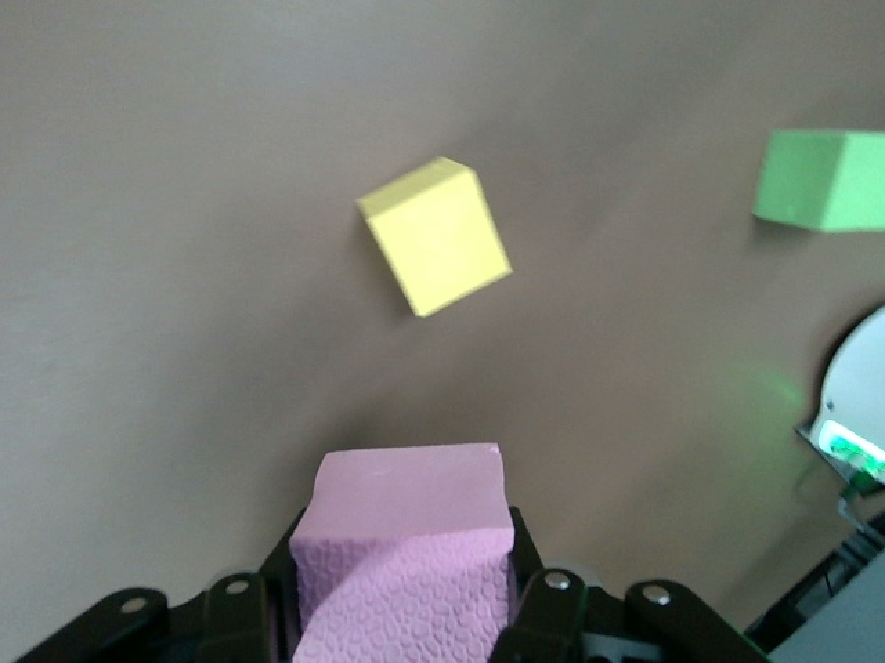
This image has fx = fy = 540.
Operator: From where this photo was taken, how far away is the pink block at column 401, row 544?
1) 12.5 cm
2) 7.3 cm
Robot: 1)
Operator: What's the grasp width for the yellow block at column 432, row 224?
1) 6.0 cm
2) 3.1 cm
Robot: 1)
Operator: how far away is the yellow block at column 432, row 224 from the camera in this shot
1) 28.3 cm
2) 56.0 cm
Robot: 1)
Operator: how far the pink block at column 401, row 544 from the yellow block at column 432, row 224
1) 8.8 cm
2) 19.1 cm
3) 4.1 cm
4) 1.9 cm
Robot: 2)
